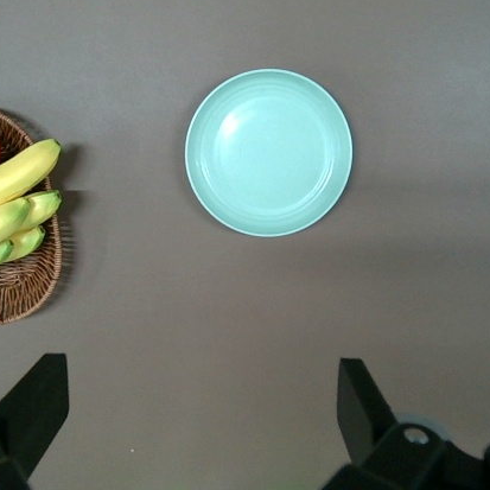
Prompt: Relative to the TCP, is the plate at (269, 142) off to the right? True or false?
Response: True

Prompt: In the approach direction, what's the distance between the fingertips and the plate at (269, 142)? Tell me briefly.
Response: Approx. 412 millimetres.

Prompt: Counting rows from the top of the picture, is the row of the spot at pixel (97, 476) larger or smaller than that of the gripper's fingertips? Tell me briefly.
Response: The row number is larger for the spot at pixel (97, 476).

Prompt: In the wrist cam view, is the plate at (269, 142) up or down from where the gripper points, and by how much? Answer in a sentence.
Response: Jog 109 millimetres up.

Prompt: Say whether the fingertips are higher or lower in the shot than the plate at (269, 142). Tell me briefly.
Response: In the shot, the fingertips appear lower than the plate at (269, 142).

